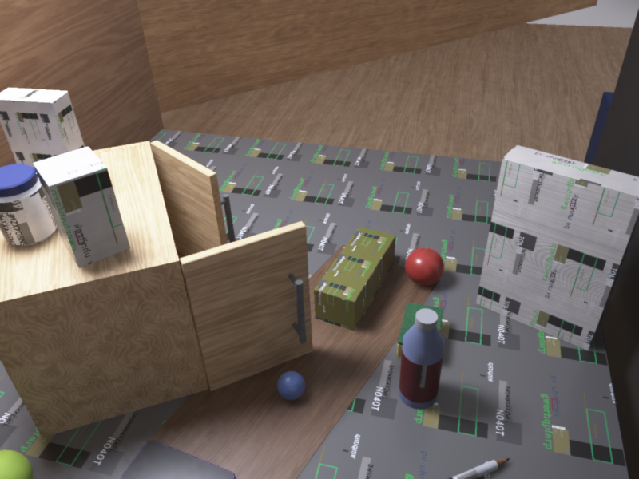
- Which of the two, the spot at <620, 291> or the ball seen at <291, 385>, is further from the camera?
= spot at <620, 291>
- Determine whether the jar seen at <23, 207> is located at a distance greater than 30 cm from the camera.
= yes
- How far away from the viewer does the box seen at <38, 124> sit (centimetres)? Number only.
= 81.2
- How far would I have to move to get from the jar seen at <23, 207> to the ball seen at <291, 385> in a straight line (centimetres)? Number only.
= 44.6
- How far into the scene is the spot at <620, 337>, counting from the camera (centimetres)? Number only.
= 101.9
- Depth-wise, the spot at <98, 83> or the spot at <560, 453>: which comes first?
= spot at <560, 453>
- From the camera, how far is the spot at <577, 284> (centimetres)? Number only.
= 88.9
